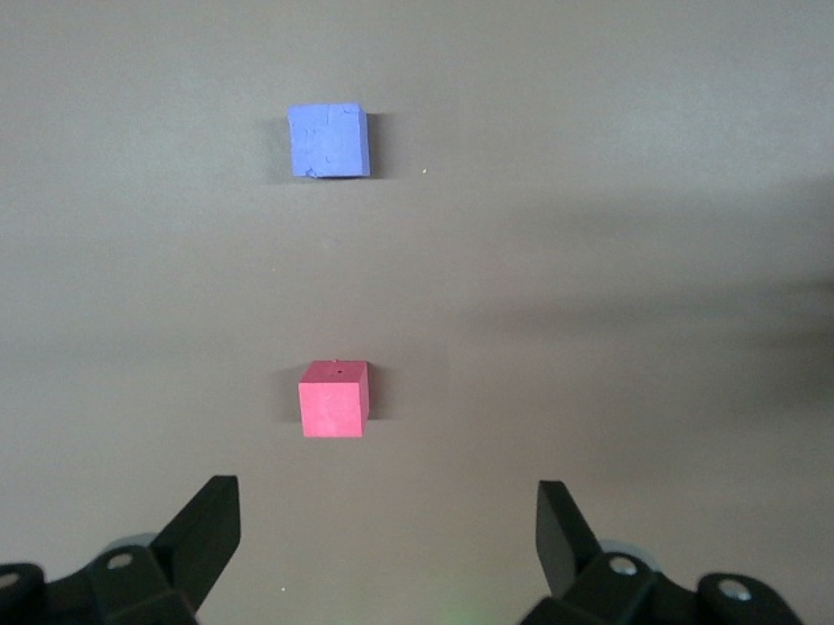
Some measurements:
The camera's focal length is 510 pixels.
Input: Which has less clearance from the photo's bottom edge, the purple block at (329, 142) or the red block at (335, 400)?
Output: the red block
Input: Would the purple block at (329, 142) have a smaller row number than the red block at (335, 400) in an image array where row 0 is the top?
Output: yes
